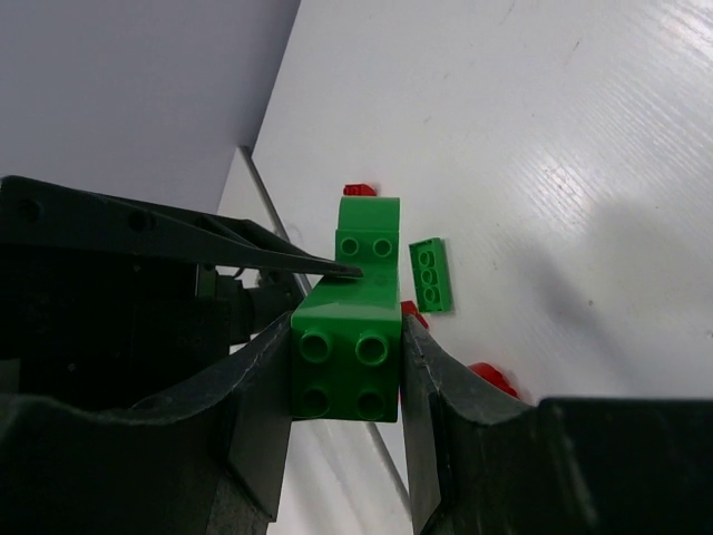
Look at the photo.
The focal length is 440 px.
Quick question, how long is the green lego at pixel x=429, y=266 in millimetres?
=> about 63 mm
